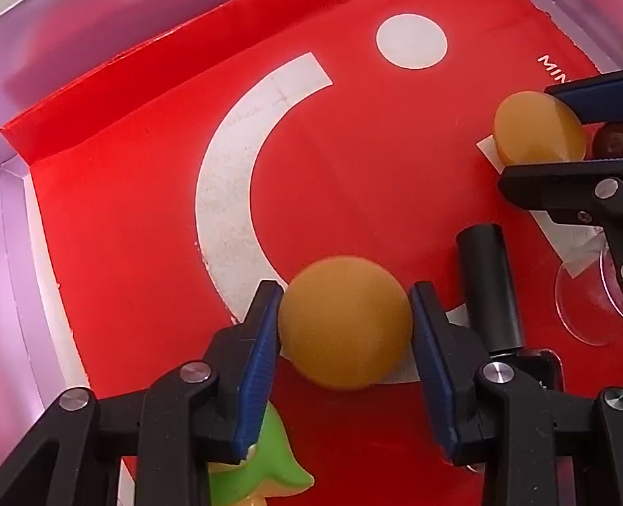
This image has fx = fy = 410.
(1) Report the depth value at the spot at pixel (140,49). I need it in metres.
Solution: About 0.134 m
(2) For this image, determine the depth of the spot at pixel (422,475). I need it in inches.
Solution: About 4.5 in
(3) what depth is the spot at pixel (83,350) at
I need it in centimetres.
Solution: About 13.3 cm
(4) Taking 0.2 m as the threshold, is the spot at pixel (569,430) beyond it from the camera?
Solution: No
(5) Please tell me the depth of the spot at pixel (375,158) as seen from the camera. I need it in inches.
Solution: About 5.8 in
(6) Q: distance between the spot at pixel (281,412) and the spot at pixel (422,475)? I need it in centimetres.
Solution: About 4.9 cm
